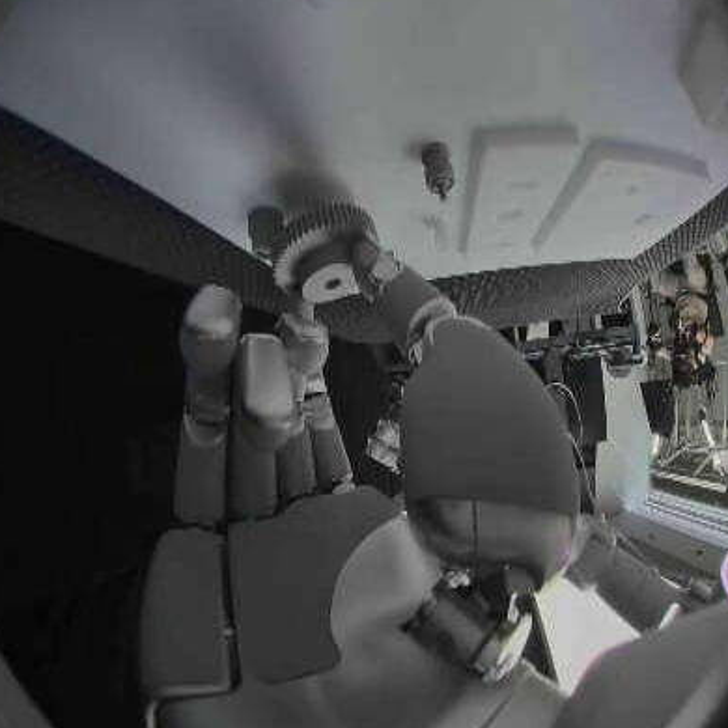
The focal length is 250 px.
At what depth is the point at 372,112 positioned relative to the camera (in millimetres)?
78

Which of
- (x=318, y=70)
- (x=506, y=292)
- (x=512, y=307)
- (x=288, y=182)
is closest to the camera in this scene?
(x=318, y=70)

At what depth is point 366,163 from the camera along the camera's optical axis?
10.4 cm

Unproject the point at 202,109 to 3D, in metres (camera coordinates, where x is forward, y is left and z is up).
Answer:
(0.062, 0.060, 0.076)

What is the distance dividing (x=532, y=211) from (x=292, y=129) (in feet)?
0.47

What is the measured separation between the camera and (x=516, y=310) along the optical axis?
1.349 feet

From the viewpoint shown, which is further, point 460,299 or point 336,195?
point 460,299

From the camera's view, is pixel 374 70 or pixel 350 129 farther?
pixel 350 129

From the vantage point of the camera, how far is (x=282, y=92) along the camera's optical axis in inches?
2.58

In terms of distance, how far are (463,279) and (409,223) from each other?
0.14 metres

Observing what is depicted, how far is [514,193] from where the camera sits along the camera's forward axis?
0.364 ft

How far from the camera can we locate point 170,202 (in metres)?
0.10

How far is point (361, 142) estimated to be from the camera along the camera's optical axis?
92 millimetres

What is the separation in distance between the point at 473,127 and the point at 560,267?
228 millimetres

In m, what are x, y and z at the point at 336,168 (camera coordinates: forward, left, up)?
(0.106, 0.013, 0.075)

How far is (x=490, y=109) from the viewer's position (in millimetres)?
72

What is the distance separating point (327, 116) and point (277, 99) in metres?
0.02

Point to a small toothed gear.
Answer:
(325, 258)
